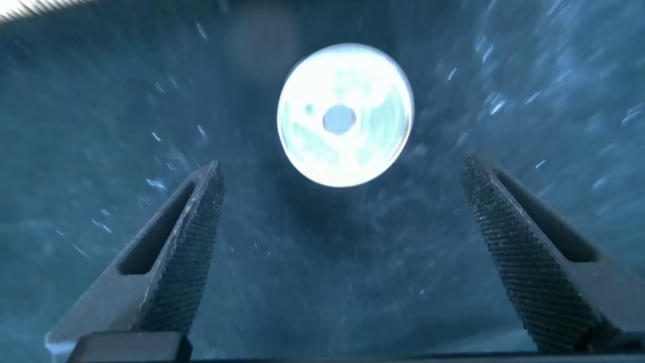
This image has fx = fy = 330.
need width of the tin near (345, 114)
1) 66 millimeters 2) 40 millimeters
1
